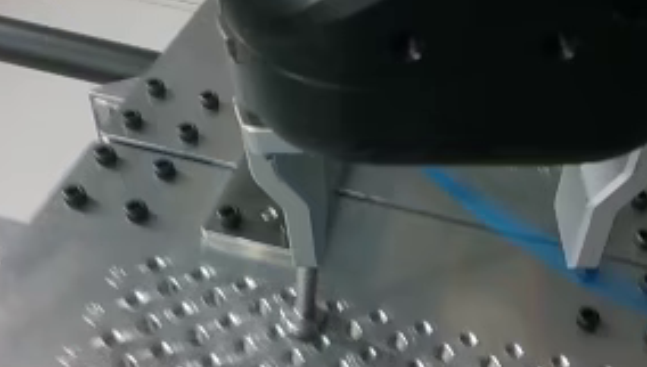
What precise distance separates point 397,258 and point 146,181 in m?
0.13

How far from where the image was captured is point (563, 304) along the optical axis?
1.017ft

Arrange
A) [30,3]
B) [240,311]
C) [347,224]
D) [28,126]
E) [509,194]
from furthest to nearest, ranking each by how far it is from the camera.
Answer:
[30,3]
[28,126]
[509,194]
[347,224]
[240,311]

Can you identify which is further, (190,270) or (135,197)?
(135,197)

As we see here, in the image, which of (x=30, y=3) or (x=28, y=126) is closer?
(x=28, y=126)

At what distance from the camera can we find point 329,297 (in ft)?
1.00

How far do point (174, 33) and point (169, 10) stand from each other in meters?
0.10

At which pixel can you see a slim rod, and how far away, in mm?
[306, 306], 285 mm

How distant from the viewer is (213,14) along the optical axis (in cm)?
46.6

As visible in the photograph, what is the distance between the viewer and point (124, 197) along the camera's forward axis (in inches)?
13.55

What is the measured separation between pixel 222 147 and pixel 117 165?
5.2cm

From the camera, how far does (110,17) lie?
1.73 m

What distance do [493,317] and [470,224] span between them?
0.06 m

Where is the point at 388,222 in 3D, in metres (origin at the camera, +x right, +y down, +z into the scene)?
(0.032, 0.019, 0.342)

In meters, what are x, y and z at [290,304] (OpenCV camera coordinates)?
(-0.014, 0.053, 0.302)

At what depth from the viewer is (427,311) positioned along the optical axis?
0.30 m

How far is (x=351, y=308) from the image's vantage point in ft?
0.99

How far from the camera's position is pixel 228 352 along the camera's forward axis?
28.4 cm
